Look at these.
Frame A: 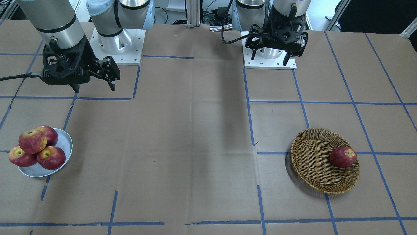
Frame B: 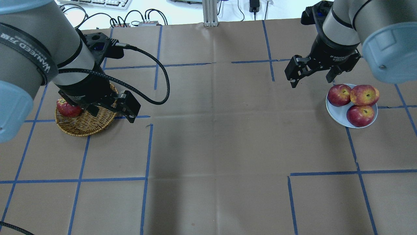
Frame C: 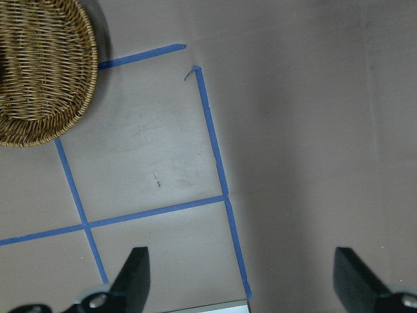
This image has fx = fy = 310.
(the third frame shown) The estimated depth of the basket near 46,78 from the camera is forty-four centimetres.
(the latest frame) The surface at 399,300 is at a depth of nine centimetres.
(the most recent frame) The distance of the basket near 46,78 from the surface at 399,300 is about forty-eight centimetres.
